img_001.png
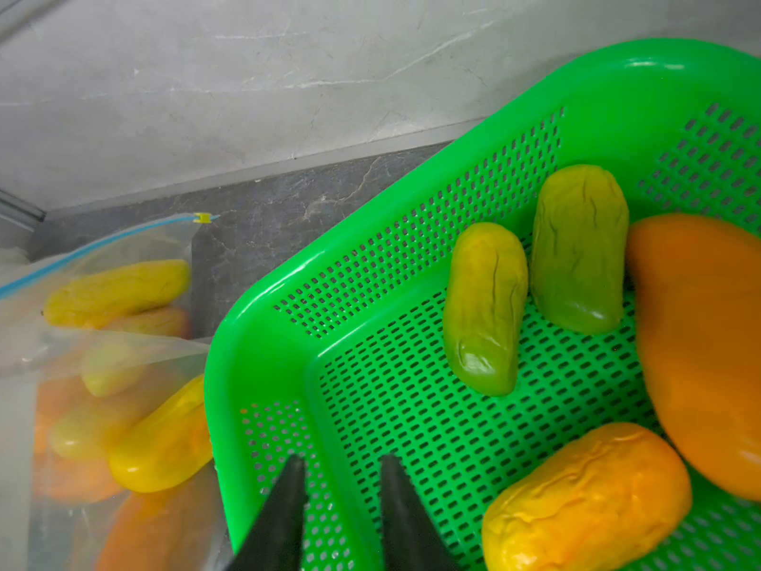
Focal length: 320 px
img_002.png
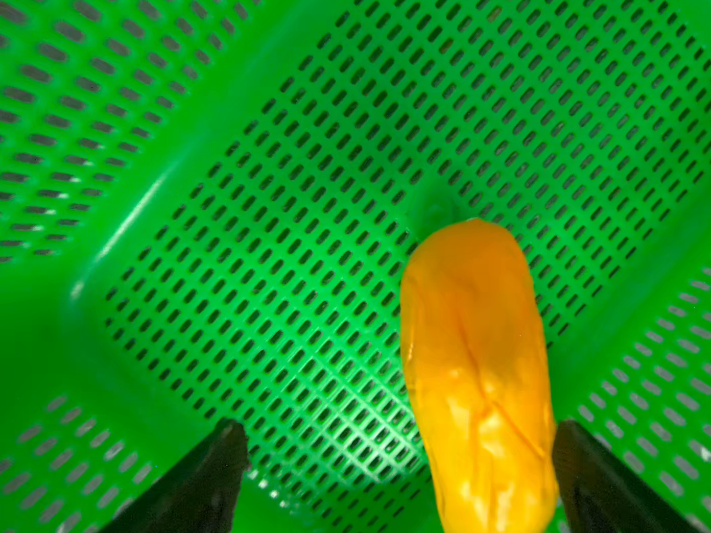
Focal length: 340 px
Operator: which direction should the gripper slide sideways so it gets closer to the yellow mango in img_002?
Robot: right
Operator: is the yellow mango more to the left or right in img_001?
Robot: left
